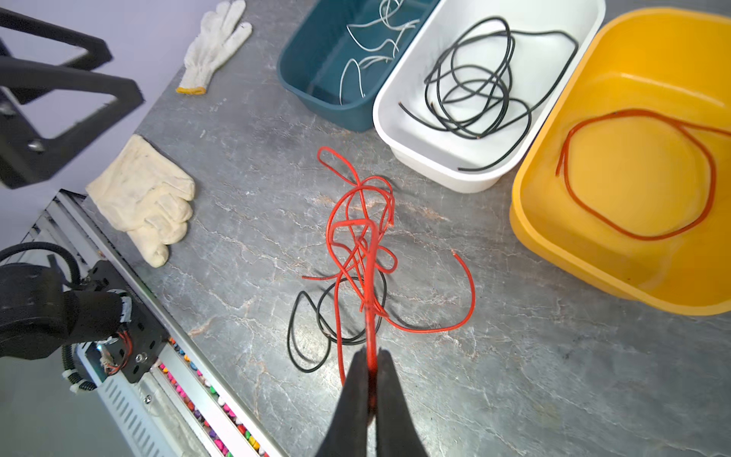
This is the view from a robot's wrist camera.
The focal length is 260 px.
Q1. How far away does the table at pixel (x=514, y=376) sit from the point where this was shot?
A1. 245mm

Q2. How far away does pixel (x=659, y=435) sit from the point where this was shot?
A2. 210mm

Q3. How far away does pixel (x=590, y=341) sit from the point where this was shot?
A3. 237mm

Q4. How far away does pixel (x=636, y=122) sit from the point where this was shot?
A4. 271mm

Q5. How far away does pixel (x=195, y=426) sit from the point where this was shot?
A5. 314mm

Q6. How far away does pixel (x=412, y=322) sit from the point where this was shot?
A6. 280mm

